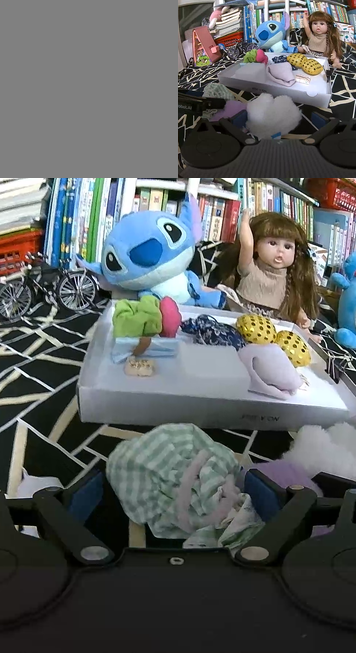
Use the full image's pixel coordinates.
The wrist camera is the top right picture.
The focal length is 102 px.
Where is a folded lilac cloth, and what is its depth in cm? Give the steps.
Pixel: (281, 74)
Edges: (267, 76), (293, 73)
Apparent size = √((293 − 267)² + (76 − 73)²) = 26 px
True size ≈ 5.9 cm
Depth = focal length × true size / apparent size = 102 × 5.9 / 26 = 23.1 cm
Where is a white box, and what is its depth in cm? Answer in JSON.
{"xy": [317, 101], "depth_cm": 18.2}
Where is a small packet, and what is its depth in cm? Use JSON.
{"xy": [302, 79], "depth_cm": 25.3}
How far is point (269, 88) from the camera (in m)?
0.206
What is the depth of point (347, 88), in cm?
23.0
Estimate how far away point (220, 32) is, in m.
0.484
